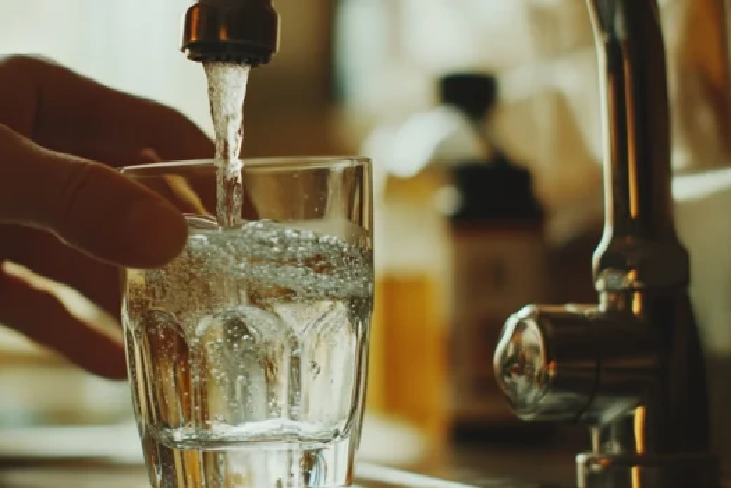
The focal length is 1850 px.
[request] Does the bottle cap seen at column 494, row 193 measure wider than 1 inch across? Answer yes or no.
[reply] Yes.
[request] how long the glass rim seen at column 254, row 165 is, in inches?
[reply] 3.2
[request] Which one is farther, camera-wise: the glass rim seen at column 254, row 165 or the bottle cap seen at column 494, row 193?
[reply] bottle cap
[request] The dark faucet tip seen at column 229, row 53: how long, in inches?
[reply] 1.0
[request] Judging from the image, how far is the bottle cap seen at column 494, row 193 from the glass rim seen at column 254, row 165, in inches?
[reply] 12.4
